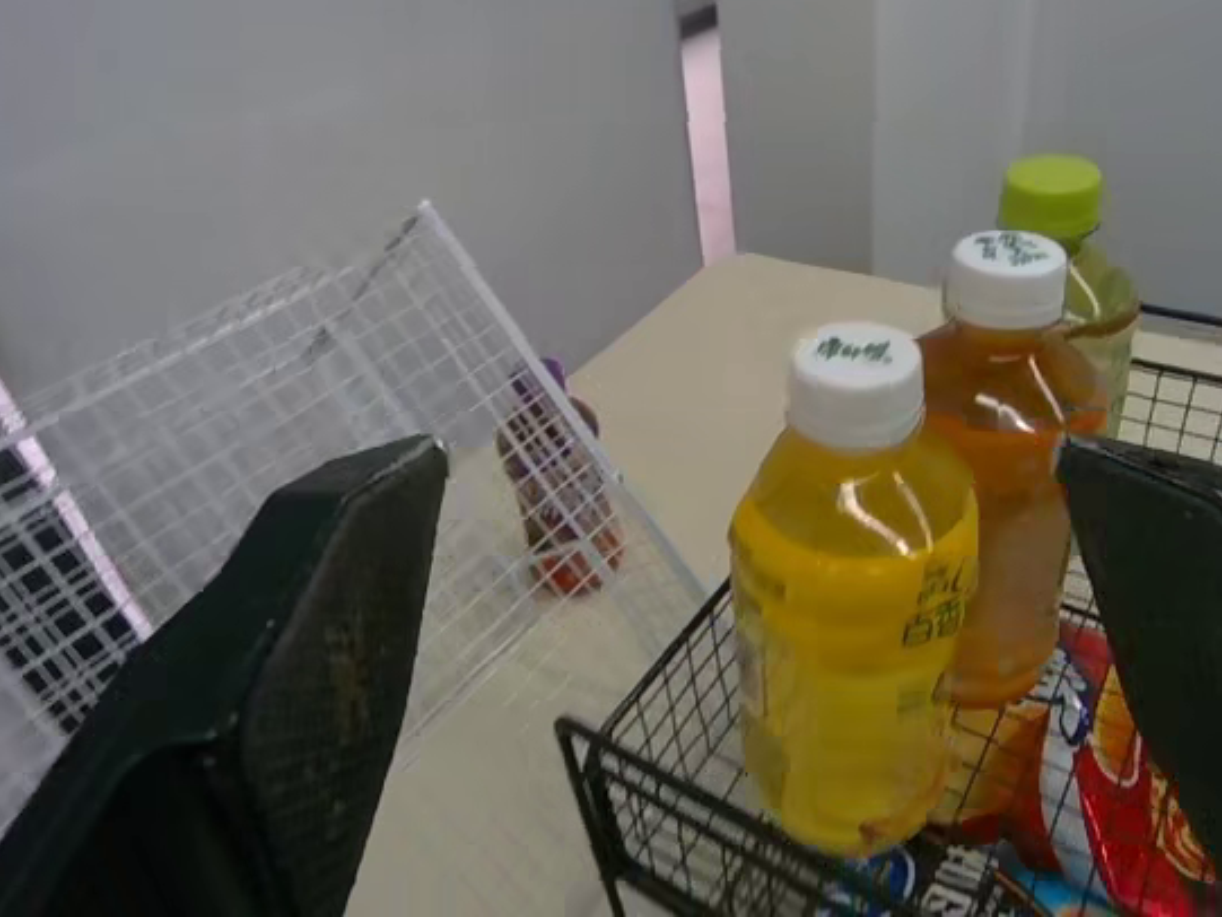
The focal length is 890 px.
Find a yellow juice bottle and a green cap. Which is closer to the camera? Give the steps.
Yellow juice bottle: pixel (850, 538), depth ≈ 20.3 cm
Green cap: pixel (1051, 193), depth ≈ 27.6 cm
Depths: 20.3 < 27.6
Answer: yellow juice bottle
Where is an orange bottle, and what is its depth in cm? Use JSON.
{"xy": [1013, 385], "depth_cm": 23.9}
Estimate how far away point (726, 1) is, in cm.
93.8
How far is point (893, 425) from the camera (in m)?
0.195
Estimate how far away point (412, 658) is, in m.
0.085
